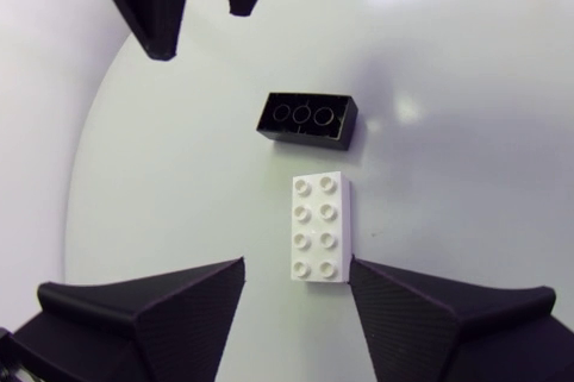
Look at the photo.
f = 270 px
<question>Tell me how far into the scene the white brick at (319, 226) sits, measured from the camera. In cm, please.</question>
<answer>16.5cm.</answer>
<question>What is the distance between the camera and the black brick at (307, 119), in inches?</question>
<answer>6.7in.</answer>
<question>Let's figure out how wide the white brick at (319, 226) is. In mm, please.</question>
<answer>37mm.</answer>
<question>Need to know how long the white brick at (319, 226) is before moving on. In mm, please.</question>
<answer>67mm.</answer>
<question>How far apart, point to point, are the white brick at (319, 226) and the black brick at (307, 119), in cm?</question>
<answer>6.9cm.</answer>
